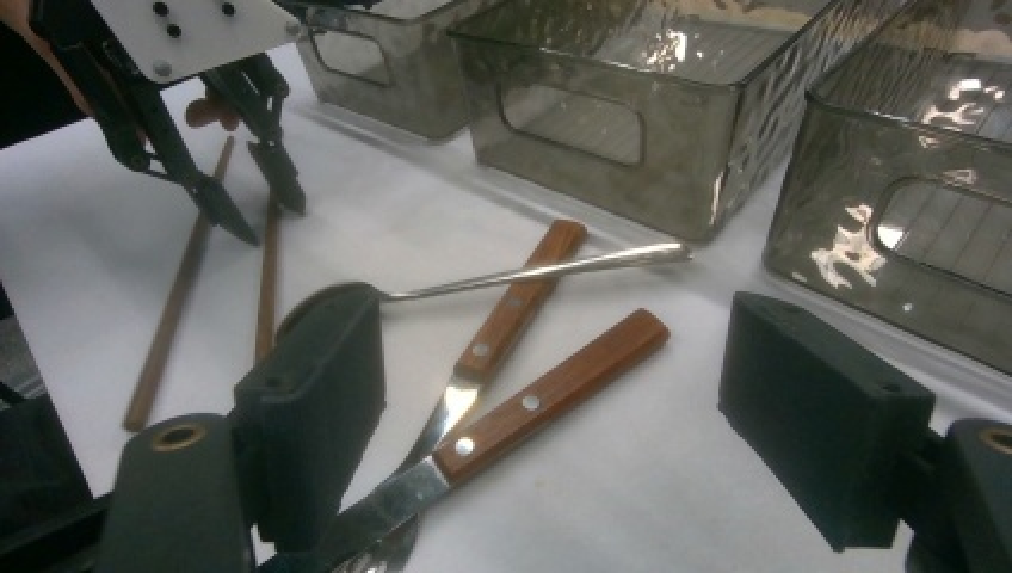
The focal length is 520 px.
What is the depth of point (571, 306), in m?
0.223
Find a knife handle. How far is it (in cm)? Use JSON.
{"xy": [466, 454], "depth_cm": 16.7}
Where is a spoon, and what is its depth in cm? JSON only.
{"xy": [659, 254], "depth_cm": 22.8}
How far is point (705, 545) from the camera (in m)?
0.152
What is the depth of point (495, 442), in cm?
17.0
